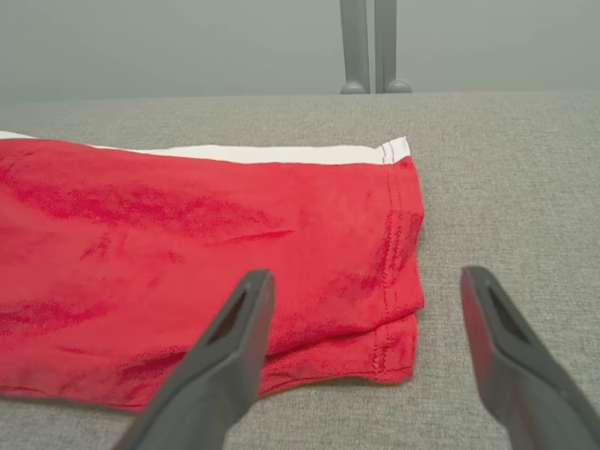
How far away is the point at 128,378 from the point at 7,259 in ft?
0.334

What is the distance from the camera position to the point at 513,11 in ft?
2.052

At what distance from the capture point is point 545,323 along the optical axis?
0.202 metres

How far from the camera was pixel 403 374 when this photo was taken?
188 mm

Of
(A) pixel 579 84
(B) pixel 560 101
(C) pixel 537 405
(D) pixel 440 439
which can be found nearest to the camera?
(C) pixel 537 405

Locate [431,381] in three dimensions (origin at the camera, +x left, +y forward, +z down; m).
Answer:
(-0.055, 0.189, 0.066)

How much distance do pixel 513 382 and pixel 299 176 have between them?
0.696ft

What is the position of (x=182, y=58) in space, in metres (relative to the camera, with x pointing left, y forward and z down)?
(0.178, 0.756, -0.255)

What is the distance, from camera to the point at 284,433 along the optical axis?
183mm

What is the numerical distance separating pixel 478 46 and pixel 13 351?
0.671m

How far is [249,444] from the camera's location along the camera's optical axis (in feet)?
0.596

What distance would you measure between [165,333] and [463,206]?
17.5 cm

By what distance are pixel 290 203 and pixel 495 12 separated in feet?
1.773

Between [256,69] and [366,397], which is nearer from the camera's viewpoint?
[366,397]

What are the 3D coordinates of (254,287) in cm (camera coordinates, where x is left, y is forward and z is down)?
(0.9, 10.0, 1.3)

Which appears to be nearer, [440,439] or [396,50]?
[440,439]

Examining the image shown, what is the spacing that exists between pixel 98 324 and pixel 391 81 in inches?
24.42

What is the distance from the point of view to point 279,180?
0.903 ft

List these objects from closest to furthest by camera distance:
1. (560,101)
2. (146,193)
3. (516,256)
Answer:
(516,256)
(146,193)
(560,101)

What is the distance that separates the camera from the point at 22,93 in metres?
0.845

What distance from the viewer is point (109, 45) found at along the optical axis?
763 mm

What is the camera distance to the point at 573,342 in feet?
0.633

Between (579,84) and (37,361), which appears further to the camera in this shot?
(579,84)
